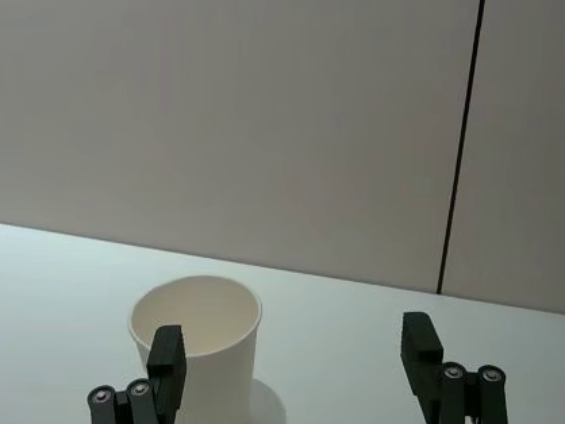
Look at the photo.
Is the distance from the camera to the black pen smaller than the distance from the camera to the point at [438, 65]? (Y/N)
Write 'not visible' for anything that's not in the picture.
not visible
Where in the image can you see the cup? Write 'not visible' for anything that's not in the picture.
[212, 362]
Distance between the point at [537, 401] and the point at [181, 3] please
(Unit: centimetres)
45.8cm.
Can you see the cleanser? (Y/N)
N.
